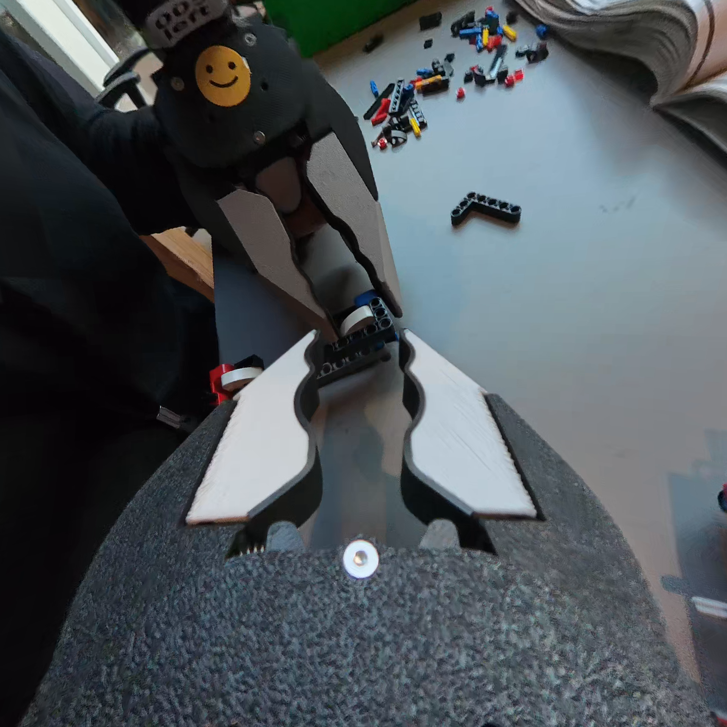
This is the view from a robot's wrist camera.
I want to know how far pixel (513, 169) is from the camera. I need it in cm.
21.2 centimetres

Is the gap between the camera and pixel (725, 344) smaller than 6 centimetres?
No

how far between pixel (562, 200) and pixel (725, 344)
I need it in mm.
114 millimetres

